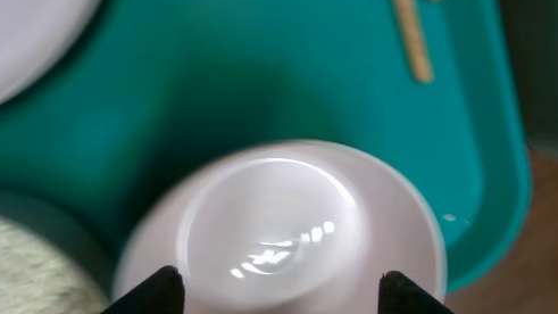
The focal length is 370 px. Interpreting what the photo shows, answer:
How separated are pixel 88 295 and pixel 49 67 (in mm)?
93

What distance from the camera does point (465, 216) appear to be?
7.72 inches

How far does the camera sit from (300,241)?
0.17 m

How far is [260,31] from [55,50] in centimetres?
8.1

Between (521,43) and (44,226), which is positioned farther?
(521,43)

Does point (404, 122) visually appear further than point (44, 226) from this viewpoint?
Yes

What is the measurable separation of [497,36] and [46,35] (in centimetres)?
18.7

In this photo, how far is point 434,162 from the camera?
0.19m

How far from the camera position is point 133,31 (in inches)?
5.94

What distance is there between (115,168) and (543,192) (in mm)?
225

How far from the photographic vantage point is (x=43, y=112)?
153 millimetres

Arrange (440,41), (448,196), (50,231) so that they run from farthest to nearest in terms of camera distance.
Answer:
1. (448,196)
2. (440,41)
3. (50,231)

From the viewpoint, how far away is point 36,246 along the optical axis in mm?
151

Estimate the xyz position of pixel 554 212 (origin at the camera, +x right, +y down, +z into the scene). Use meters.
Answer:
(0.158, 0.032, 0.208)

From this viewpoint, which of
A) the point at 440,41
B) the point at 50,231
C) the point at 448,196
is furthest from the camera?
the point at 448,196

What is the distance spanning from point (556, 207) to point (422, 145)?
0.10 meters

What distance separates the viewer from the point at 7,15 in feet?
0.45

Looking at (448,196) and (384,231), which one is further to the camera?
(448,196)

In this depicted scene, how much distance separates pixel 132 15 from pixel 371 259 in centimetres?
14.9

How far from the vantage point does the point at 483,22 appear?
0.16m

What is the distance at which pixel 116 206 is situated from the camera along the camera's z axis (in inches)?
6.56

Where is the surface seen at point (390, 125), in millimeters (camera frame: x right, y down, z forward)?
(54, -15, 178)

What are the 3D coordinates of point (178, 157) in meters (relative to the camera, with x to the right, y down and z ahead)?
(-0.045, 0.000, 0.166)
